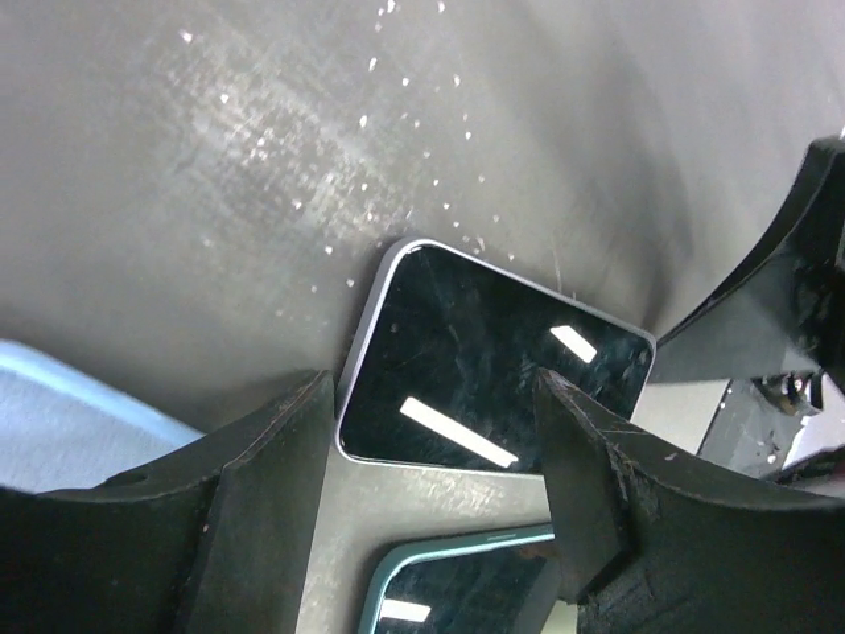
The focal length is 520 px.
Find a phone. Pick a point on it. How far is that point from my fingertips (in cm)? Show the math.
Where the fingertips would meet: at (432, 384), depth ≈ 14.9 cm
Phone: at (456, 336), depth ≈ 16.7 cm
Forward = object depth - fingertip depth = 16.7 - 14.9 = 1.8 cm
Right of the fingertips ≈ 0.8 cm
Down from the fingertips ≈ -1.3 cm
Total distance = sqrt(forward^2 + right^2 + down^2) = sqrt(1.8^2 + 0.8^2 + (-1.3)^2) = 2.4 cm
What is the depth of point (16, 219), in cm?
10.6
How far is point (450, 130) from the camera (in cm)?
16.2
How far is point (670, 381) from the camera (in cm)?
24.0
